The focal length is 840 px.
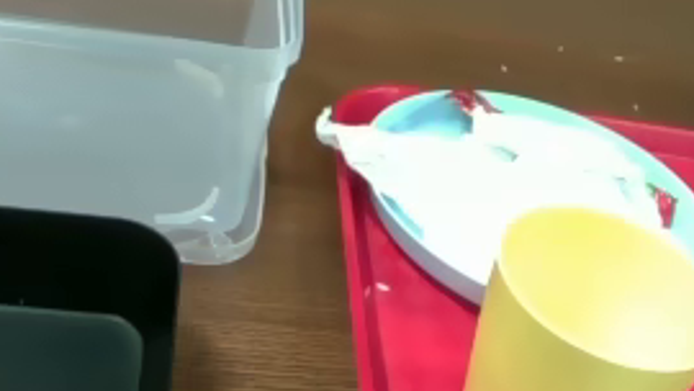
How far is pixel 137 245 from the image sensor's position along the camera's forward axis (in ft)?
1.02

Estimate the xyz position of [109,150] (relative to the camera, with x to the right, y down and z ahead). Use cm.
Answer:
(-9.7, -1.9, 34.0)

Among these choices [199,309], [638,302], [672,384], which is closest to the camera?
[672,384]

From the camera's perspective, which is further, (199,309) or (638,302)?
(199,309)

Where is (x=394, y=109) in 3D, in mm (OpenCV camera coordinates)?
(26, -48, 455)

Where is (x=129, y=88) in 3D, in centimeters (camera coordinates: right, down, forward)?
(-8.3, -4.1, 31.6)

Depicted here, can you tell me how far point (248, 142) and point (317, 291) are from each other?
0.240 ft

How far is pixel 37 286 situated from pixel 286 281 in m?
0.10

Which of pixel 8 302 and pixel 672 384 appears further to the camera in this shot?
pixel 8 302

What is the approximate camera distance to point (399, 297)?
371mm

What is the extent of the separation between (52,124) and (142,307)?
0.262 ft

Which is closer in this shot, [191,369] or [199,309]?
[191,369]

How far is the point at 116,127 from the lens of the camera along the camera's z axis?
1.084ft

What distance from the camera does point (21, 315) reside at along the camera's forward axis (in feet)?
1.05

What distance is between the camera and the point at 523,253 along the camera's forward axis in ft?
0.97

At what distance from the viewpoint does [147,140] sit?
33.7cm

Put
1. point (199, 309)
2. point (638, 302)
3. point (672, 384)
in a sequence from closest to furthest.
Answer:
point (672, 384), point (638, 302), point (199, 309)

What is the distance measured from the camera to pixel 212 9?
472 millimetres

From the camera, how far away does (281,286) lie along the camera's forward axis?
0.36 meters

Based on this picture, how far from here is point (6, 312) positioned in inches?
12.50

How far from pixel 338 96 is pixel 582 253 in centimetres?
23.3

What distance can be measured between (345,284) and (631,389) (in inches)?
5.82
